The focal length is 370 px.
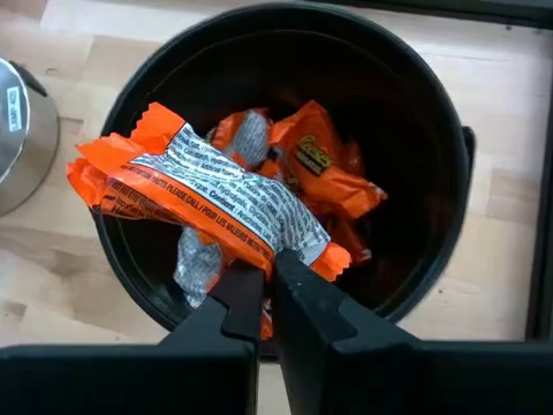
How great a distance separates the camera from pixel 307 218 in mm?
111

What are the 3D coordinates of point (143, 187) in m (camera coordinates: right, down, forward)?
(-0.034, -0.005, 0.094)

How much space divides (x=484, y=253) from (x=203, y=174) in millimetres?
217

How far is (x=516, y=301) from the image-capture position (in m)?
0.246

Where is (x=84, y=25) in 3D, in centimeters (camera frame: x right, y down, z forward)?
(-15.9, -15.0, 29.3)

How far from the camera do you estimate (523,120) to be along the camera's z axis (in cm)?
26.7

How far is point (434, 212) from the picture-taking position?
0.523ft

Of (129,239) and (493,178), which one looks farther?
(493,178)

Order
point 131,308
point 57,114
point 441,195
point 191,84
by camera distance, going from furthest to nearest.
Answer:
1. point 57,114
2. point 131,308
3. point 191,84
4. point 441,195

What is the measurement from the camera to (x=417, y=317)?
0.806 feet

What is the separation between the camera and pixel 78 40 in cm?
29.0

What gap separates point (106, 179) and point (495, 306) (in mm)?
244

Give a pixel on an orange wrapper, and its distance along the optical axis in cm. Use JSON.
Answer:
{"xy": [315, 156], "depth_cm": 20.0}

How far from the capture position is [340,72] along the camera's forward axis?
18.8cm

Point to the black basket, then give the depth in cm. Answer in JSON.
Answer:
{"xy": [424, 151], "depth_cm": 16.9}

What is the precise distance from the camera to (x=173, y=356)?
0.035 metres

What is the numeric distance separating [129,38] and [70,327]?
0.225m

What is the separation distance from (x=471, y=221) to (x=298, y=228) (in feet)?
0.621

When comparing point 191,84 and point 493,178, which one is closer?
point 191,84
